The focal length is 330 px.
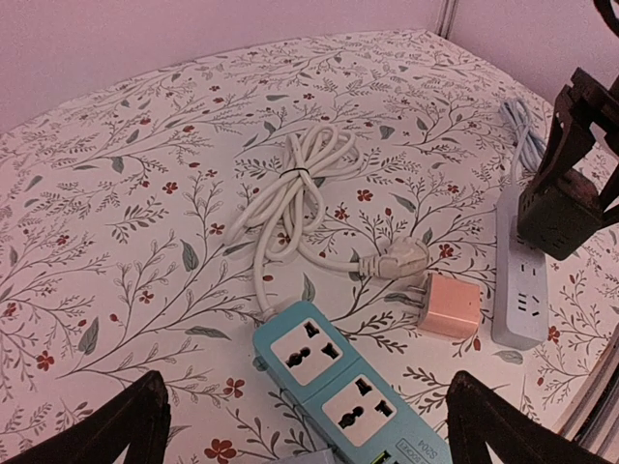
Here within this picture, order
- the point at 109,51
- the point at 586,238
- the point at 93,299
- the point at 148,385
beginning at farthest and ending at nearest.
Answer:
1. the point at 109,51
2. the point at 93,299
3. the point at 586,238
4. the point at 148,385

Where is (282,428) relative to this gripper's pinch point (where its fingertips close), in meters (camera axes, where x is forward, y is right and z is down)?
(0.096, -0.016, 0.080)

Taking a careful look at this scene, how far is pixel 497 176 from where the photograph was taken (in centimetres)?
35.5

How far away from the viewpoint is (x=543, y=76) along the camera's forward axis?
0.558 metres

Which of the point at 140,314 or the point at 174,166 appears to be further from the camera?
the point at 174,166

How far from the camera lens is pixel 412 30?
70.3cm

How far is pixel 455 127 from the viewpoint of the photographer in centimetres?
41.5

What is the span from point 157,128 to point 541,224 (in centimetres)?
43.5

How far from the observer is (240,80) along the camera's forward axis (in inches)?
18.39

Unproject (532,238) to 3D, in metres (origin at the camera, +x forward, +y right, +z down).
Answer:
(0.224, 0.183, 0.009)

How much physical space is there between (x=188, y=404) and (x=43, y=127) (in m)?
0.494

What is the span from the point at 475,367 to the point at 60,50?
2.232 ft

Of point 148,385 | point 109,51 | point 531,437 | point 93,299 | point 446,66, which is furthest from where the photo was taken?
point 446,66

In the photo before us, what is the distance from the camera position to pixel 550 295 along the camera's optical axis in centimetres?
25.4

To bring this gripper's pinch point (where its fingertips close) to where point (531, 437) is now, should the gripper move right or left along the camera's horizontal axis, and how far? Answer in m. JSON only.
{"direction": "right", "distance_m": 0.051}

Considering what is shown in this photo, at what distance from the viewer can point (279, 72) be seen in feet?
1.593

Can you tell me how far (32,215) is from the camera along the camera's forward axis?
0.945 feet

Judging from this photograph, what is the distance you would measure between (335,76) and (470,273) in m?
0.368

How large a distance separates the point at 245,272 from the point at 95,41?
1.552ft

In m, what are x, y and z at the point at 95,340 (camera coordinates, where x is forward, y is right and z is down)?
(0.214, -0.168, 0.091)

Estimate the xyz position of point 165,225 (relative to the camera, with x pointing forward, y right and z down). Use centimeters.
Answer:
(28.8, -13.1, -0.1)

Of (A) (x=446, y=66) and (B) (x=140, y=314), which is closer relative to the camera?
(B) (x=140, y=314)

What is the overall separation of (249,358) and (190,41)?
1.753 ft

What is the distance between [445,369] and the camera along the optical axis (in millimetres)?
215

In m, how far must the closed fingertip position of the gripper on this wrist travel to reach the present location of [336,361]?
0.104

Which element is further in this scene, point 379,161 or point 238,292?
point 379,161

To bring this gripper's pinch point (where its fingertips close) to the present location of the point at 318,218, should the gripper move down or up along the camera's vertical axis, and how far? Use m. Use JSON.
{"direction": "up", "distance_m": 0.059}
